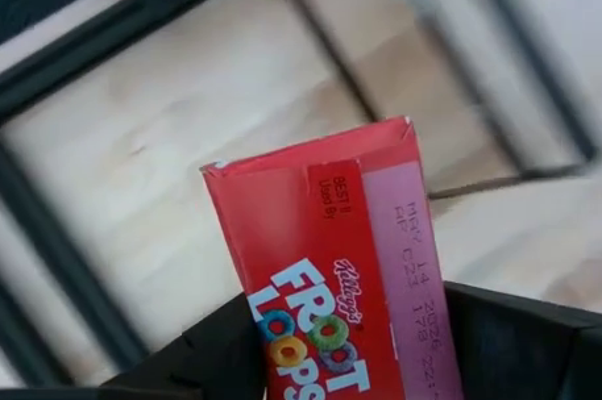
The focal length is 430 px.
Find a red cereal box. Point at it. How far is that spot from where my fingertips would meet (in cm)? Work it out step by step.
Where the fingertips would meet: pixel (351, 303), depth ≈ 11.0 cm
Red cereal box: pixel (322, 204), depth ≈ 8.1 cm
Forward = object depth - fingertip depth = 8.1 - 11.0 = -2.9 cm
Right of the fingertips ≈ -0.8 cm
Down from the fingertips ≈ -2.4 cm
Total distance = √(forward² + right² + down²) = √((-2.9)² + (-0.8)² + (-2.4)²) = 3.8 cm
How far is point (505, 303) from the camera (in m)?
0.08
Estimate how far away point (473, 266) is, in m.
0.33
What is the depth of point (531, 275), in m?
0.33
